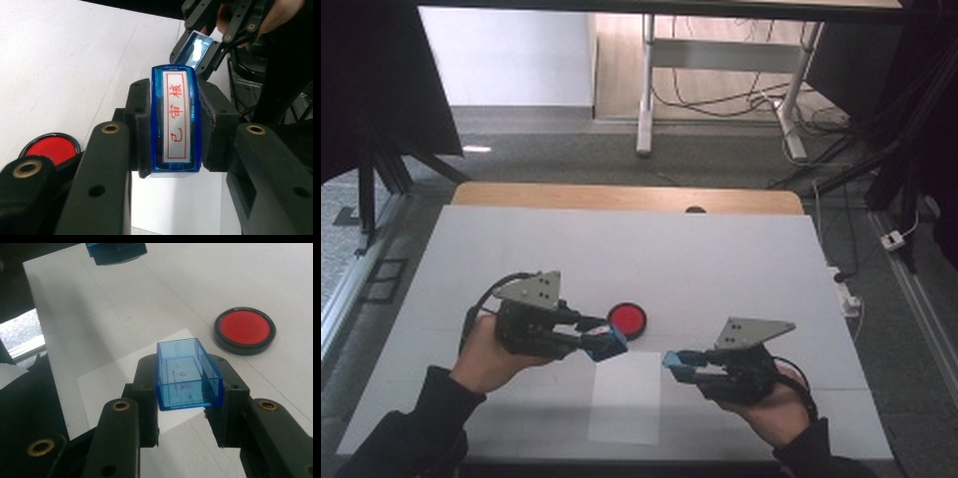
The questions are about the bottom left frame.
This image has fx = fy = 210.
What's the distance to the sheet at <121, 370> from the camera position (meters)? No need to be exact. About 0.25 m.
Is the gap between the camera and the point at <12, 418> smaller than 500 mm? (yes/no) yes
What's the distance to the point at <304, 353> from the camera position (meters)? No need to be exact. The camera is 0.23 m from the point at <304, 353>.
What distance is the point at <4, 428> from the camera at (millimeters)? The camera is 226 mm from the point at <4, 428>.
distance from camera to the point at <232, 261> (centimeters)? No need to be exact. 35 cm, roughly.
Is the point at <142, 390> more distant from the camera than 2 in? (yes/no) yes
